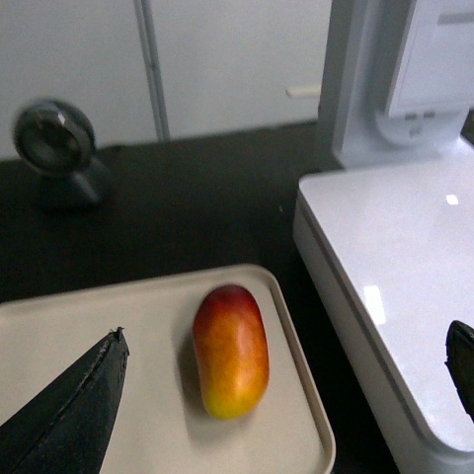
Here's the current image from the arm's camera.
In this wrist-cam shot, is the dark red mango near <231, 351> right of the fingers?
no
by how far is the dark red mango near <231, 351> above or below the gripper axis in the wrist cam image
down: 6.2in
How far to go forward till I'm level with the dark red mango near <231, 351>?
5.8in
